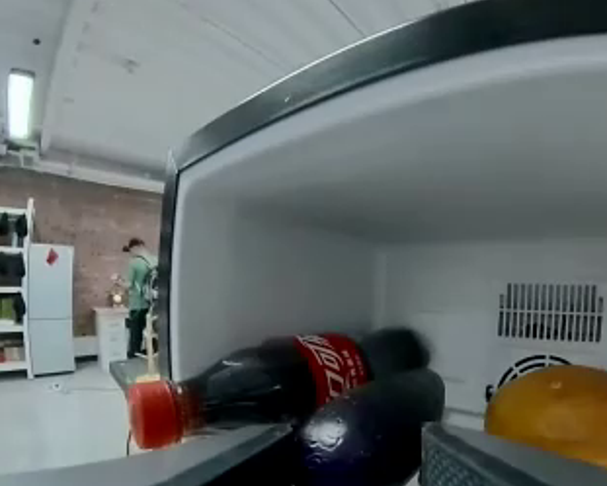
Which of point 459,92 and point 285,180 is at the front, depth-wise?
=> point 459,92
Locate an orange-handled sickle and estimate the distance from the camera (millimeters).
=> orange-handled sickle not found
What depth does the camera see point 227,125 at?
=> 138 millimeters
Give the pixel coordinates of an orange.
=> 586,418
